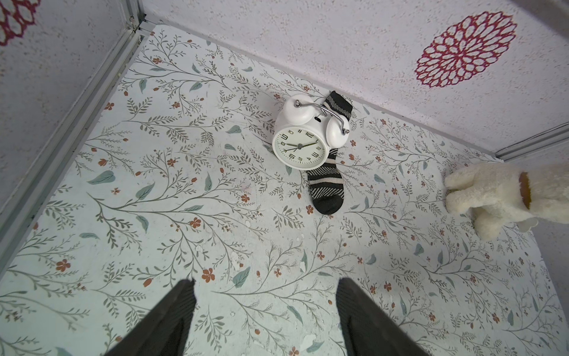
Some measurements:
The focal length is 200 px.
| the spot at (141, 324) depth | 0.066 meters. |
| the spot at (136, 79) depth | 0.373 meters. |
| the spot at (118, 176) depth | 0.303 meters. |
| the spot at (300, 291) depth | 0.322 meters. |
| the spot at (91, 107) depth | 0.344 meters. |
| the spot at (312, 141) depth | 0.329 meters. |
